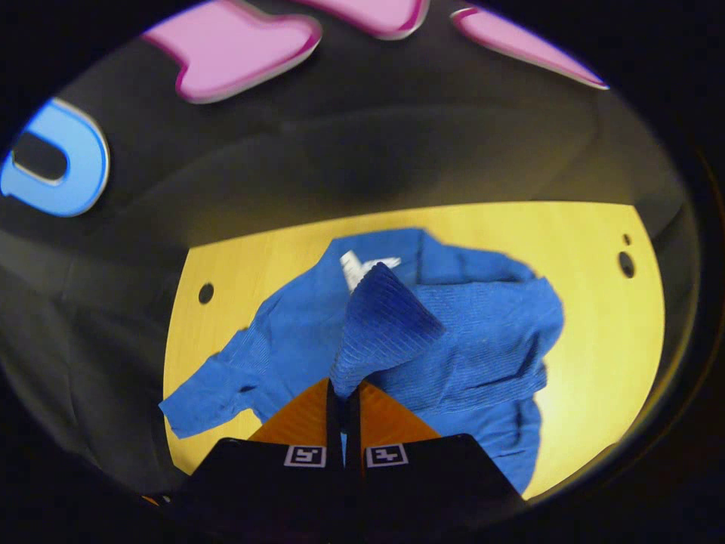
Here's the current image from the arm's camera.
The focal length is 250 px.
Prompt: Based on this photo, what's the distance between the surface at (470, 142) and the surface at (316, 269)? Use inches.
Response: 12.6

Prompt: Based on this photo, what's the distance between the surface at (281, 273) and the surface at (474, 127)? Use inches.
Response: 15.9

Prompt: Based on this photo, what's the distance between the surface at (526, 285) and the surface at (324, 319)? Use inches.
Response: 12.1

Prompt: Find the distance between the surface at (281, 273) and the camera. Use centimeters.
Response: 43.5

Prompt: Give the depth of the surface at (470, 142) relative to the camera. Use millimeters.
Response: 209

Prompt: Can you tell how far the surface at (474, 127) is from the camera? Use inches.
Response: 7.1

